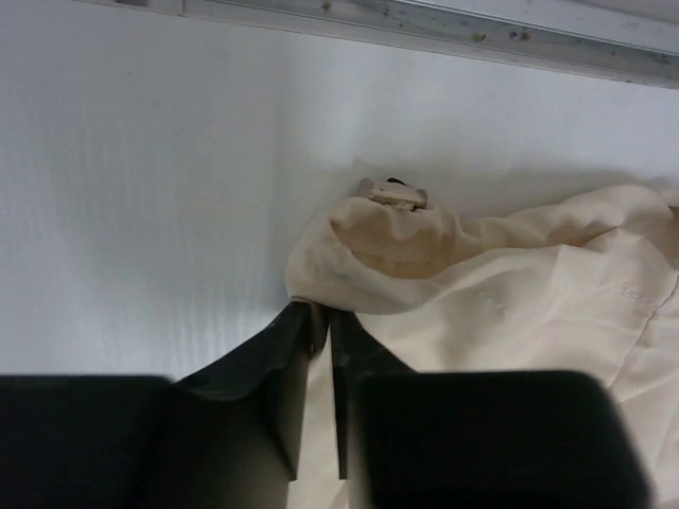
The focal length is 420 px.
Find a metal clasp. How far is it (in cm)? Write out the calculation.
Position in the image: (392, 193)
Endpoints: (360, 183), (426, 202)
Size in the image = sqrt((426 - 360)^2 + (202 - 183)^2) = 69 px
Real size: about 2.4 cm
Depth = focal length * real size / size in the image = 420 * 2.4 / 69 = 14.6 cm
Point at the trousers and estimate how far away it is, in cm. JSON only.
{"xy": [500, 286], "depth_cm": 15.1}
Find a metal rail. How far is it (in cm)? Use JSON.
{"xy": [424, 23], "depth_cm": 14.3}
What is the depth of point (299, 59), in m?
0.123
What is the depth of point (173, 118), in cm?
12.1
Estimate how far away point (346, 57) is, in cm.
12.5
